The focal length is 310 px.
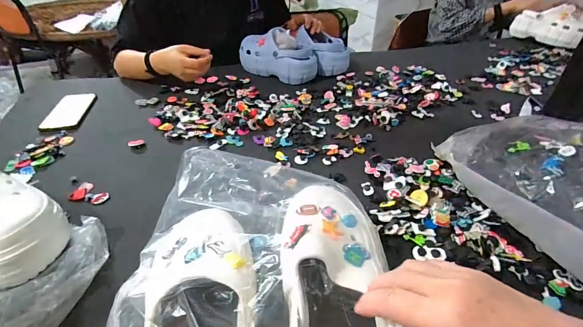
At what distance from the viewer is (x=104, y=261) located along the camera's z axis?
39.9 cm

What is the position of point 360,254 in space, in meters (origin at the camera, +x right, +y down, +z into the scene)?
(0.071, 0.094, 0.318)

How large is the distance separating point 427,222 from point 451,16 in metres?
1.242

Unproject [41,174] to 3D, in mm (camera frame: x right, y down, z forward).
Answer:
(-435, 20, 539)

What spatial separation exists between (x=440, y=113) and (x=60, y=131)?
0.844 m

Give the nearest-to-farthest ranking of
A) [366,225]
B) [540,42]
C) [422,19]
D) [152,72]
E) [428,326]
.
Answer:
[428,326] → [366,225] → [152,72] → [540,42] → [422,19]

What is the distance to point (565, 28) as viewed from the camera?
1110 millimetres

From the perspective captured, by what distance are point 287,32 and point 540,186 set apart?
0.687 m

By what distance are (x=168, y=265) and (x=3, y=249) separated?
22.3 centimetres

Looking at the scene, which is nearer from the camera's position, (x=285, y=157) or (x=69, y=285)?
(x=69, y=285)

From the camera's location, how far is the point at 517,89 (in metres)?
0.828

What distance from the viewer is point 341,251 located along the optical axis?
31.6cm

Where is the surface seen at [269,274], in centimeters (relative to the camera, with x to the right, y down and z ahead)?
(-2.0, 9.8, 27.4)

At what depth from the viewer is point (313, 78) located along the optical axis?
33.57 inches

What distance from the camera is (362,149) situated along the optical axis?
605 millimetres

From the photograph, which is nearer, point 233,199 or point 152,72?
point 233,199

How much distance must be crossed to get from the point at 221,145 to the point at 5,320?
387 millimetres

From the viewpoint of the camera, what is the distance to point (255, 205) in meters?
0.364

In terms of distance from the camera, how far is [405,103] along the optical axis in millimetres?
752

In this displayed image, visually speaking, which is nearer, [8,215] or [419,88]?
[8,215]

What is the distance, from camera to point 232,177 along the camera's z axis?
397 mm

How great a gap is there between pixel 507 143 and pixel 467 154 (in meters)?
0.054

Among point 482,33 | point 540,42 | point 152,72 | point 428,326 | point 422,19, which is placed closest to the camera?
point 428,326
